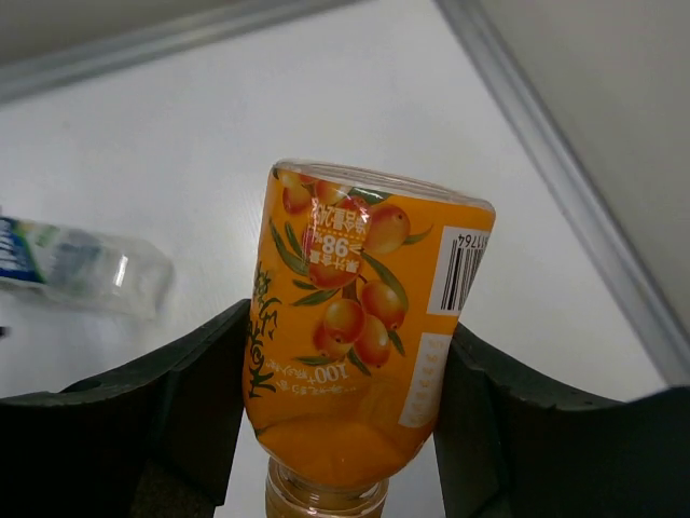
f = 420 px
Please determine whether the surface at column 199, row 330 is closer to the camera than the surface at column 388, row 499. Answer in JSON.
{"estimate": true}
How far off is the surface at column 258, row 496 from whoever took this picture (centimeters)? Answer in JSON.
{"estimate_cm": 35.8}
Estimate the camera's range to the surface at column 179, row 308. Measure in centimeters. Answer in JSON.
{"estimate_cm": 40.8}
how far the surface at column 263, row 186 from the surface at column 388, row 499
Measure in centimeters. Answer in JSON.
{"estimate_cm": 32.3}
